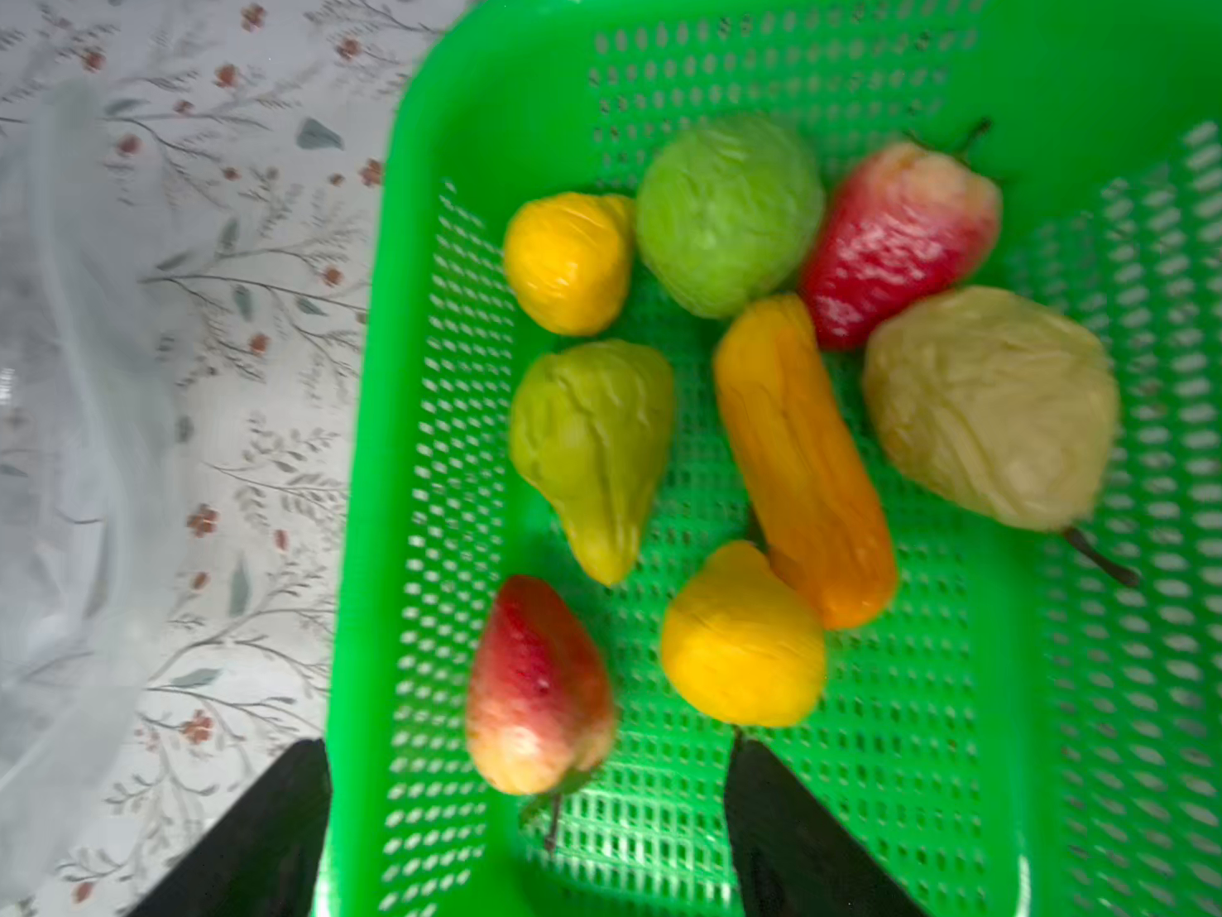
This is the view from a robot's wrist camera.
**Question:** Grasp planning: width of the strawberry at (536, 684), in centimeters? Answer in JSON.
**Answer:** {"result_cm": 5.3}

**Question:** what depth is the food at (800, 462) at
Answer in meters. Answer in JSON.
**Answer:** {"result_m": 0.201}

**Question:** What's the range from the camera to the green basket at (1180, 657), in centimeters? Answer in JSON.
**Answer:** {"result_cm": 16.1}

